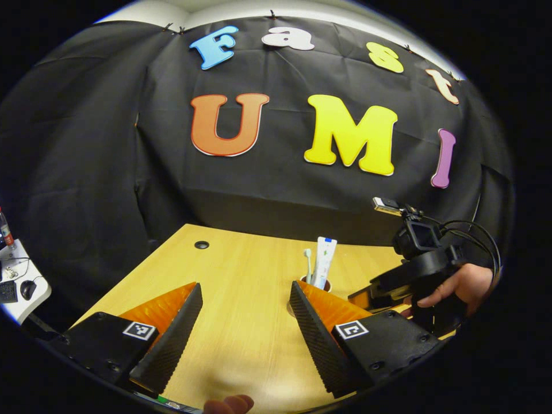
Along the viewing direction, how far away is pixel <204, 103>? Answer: 53.0 cm
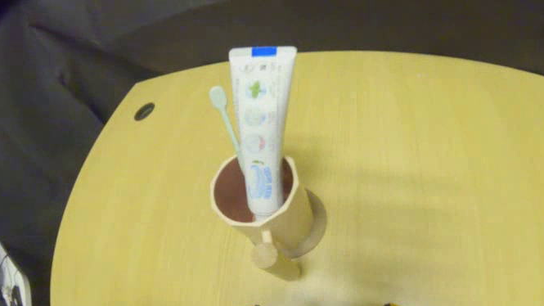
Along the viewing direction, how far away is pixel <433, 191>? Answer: 27.5 cm
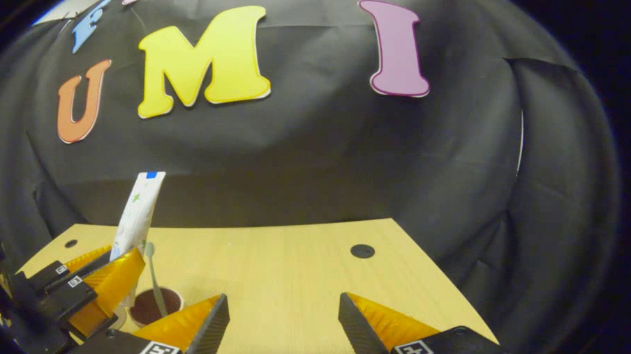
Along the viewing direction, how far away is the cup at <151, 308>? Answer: 18.0 cm
